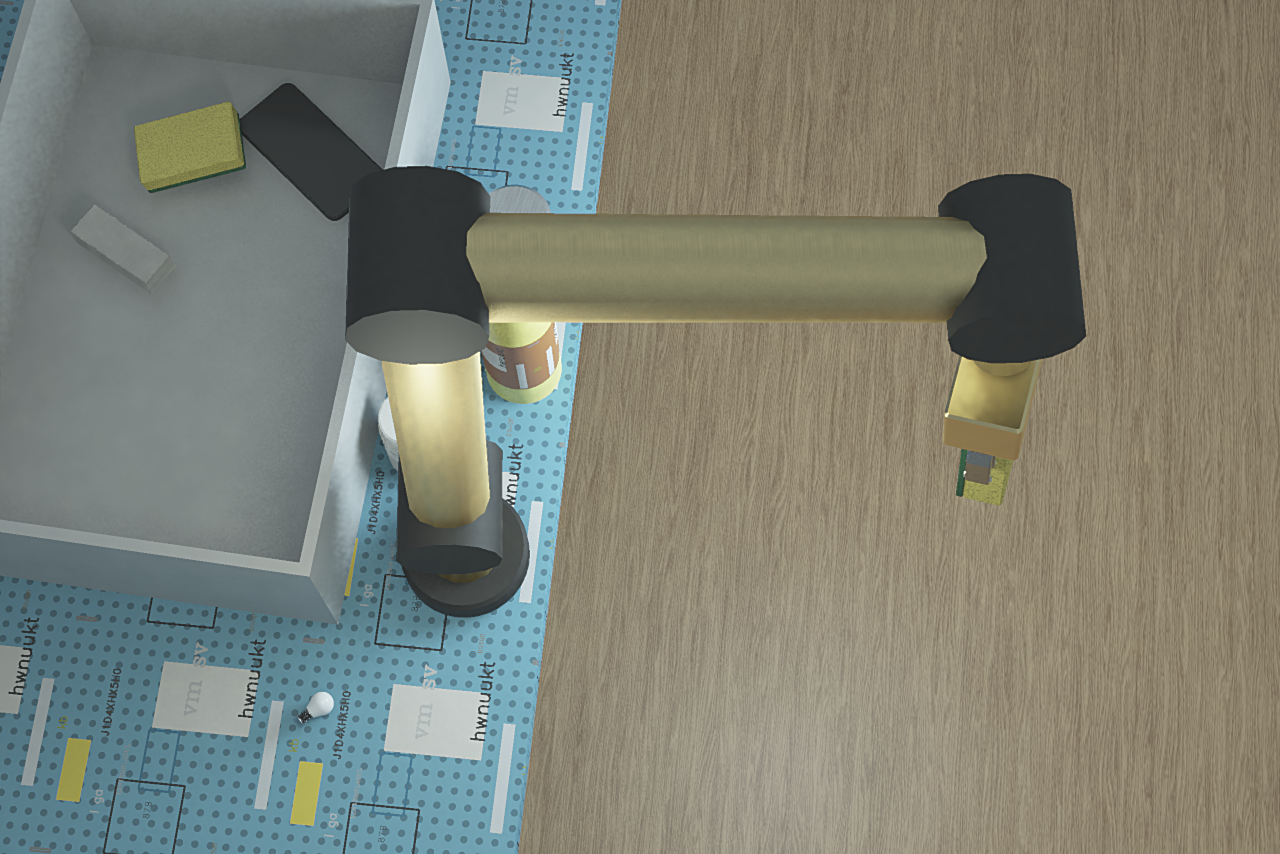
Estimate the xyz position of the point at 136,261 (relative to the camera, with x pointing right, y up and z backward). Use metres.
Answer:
(-0.511, 0.168, -2.082)

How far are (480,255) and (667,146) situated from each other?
6.115 ft

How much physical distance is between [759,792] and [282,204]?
1.141 meters

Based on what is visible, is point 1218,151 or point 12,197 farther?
point 1218,151

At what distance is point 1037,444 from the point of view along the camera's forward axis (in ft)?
9.819

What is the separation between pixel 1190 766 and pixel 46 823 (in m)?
1.600

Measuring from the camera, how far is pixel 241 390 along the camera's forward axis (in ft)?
6.775

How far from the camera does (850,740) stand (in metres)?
2.848

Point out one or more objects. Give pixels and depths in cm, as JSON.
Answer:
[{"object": "sponge", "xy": [189, 147], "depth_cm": 212.0}]

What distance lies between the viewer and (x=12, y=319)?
2084 mm

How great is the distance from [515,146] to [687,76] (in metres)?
1.099

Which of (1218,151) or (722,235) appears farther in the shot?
(1218,151)

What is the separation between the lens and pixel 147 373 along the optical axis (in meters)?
2.073

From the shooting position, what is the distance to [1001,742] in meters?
2.844

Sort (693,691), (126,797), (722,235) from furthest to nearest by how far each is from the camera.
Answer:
(693,691) > (126,797) > (722,235)

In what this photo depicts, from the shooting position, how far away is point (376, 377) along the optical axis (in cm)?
200.4

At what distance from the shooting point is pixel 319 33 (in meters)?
2.107

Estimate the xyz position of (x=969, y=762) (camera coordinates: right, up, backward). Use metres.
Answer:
(0.455, -0.463, -2.835)
